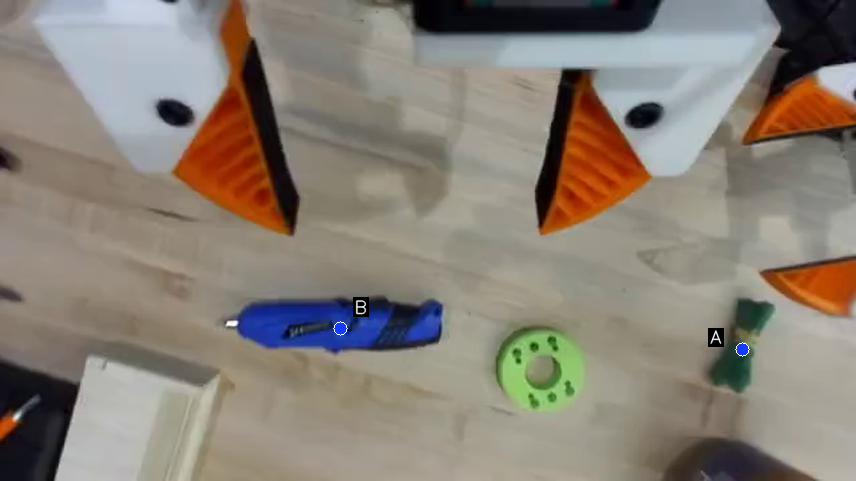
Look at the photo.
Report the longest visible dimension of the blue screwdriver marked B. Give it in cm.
20.1 centimetres
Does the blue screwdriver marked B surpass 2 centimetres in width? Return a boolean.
true
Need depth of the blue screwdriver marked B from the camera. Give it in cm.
47.7 centimetres
